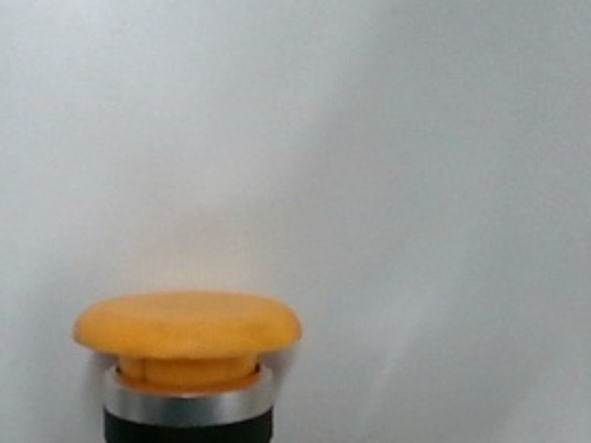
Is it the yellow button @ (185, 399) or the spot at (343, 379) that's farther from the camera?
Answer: the spot at (343, 379)
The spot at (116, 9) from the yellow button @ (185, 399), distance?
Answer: 7.6 centimetres
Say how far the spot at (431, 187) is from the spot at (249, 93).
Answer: 4.0 centimetres
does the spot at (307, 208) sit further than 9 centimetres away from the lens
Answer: yes
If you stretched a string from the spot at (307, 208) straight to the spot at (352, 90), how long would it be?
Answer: 2.4 centimetres
